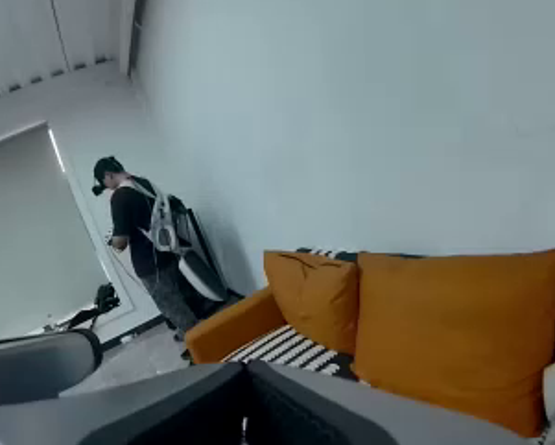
Prompt: Relative to the camera, is pixel (192, 37) nearer than the orange cushion located at (460, 324)?
Response: no

Prompt: Distance of pixel (61, 253) from the lens in meters? Answer in a sentence.
Response: The photo places pixel (61, 253) at a depth of 2.45 m.

Prompt: Which is nearer to us in this shot, pixel (142, 353) or pixel (120, 126)? Answer in a sentence.
Response: Looking at pixel (142, 353) and pixel (120, 126), what sits nearer the lens is pixel (142, 353).

Prompt: Find the real distance, not the image one, between pixel (192, 37) and the orange cushion located at (460, 324). In meters, please. Answer in a sentence.
Response: The Euclidean distance from pixel (192, 37) to the orange cushion located at (460, 324) measures 1.73 m.

Prompt: I'd like the distance from the camera to pixel (319, 23). In meters, please. Answer in a sentence.
Response: The distance between the lens and pixel (319, 23) is 0.73 m.

Prompt: please estimate depth for pixel (347, 89)
In meters, please. Answer in a sentence.
Response: The estimated depth of pixel (347, 89) from the camera is 0.77 m.

